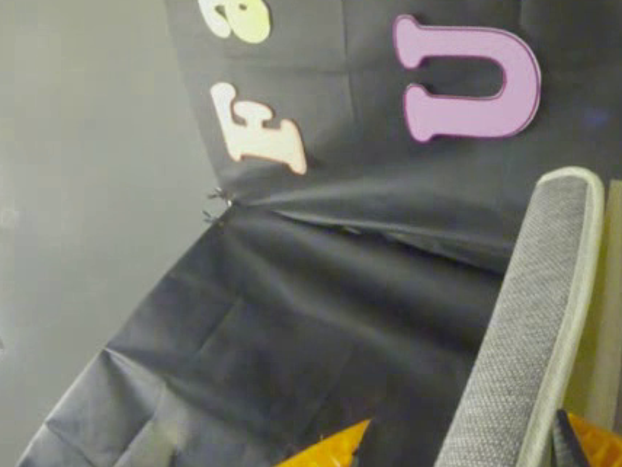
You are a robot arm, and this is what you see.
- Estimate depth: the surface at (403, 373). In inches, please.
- about 39 in
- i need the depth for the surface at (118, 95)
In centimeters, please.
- about 153 cm
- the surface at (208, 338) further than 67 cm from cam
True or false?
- true
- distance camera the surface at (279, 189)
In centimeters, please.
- about 154 cm
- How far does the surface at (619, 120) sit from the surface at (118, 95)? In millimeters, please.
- about 1530 mm
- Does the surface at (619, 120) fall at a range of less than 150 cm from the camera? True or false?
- true
